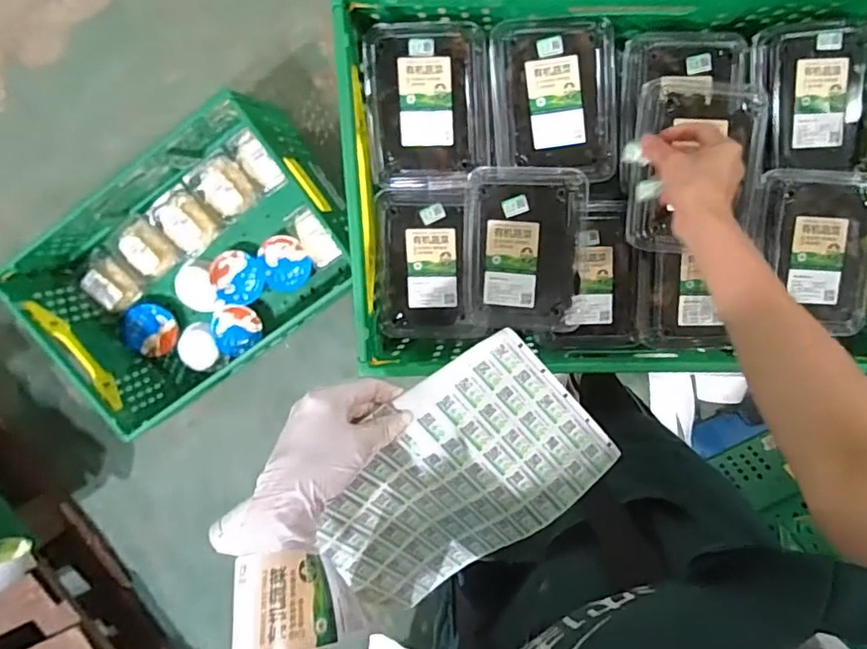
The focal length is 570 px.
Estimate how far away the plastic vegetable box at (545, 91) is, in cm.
63.1
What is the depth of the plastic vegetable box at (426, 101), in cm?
63.5
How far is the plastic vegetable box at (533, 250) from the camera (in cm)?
62.4
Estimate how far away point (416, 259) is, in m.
0.64
